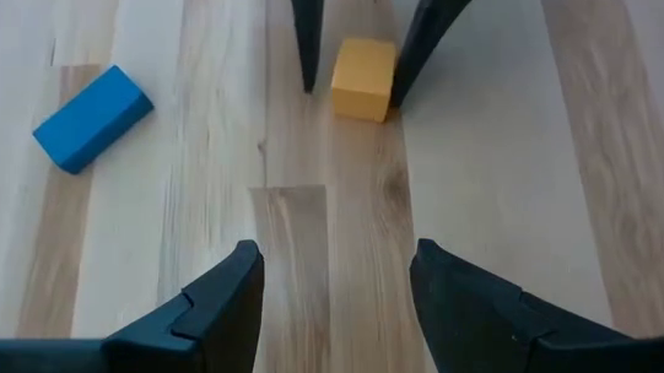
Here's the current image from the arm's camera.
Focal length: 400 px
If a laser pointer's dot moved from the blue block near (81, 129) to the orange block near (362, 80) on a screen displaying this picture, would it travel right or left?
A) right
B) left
A
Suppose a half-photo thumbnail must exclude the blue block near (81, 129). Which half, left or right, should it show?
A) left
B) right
B
